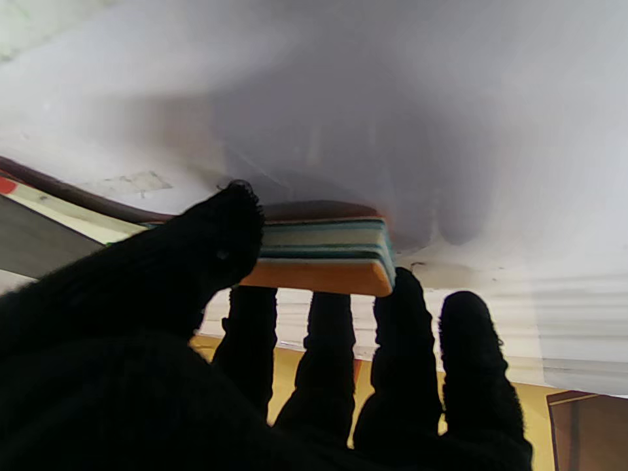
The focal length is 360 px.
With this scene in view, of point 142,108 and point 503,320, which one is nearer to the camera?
point 142,108

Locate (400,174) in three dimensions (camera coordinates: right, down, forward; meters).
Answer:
(0.021, -0.015, 0.090)

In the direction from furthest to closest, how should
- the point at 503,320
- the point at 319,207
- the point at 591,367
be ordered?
the point at 591,367 → the point at 503,320 → the point at 319,207

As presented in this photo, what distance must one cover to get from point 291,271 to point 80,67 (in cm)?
7.5

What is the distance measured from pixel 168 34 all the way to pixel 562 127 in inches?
2.94

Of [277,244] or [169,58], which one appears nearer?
[169,58]

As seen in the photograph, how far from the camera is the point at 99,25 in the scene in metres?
0.060

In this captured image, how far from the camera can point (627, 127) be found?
0.227ft

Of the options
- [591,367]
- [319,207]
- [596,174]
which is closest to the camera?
[596,174]

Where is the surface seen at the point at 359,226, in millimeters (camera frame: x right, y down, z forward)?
(13, -3, 107)

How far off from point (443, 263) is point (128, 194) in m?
0.114

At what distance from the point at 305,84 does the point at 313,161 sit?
0.024 meters

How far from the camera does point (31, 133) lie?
90 millimetres

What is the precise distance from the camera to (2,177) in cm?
9.9

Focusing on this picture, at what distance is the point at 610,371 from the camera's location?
0.958 ft

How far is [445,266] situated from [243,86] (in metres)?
0.101

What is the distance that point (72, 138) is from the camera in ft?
0.297

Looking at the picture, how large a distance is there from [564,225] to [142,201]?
0.128 m

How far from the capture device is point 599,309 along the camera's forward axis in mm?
159

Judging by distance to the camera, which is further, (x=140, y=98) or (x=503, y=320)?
(x=503, y=320)

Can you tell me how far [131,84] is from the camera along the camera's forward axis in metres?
0.072

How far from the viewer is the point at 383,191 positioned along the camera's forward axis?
97 millimetres

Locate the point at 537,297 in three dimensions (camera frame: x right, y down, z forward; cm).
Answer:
(9.3, 2.6, 15.5)
